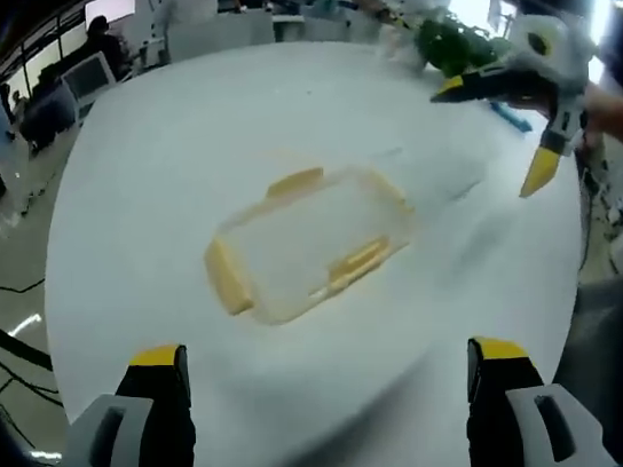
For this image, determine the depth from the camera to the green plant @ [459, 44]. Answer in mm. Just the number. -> 445
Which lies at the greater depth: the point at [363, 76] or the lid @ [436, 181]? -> point at [363, 76]
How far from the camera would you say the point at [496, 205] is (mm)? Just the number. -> 276
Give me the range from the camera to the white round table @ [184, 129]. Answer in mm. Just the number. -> 322
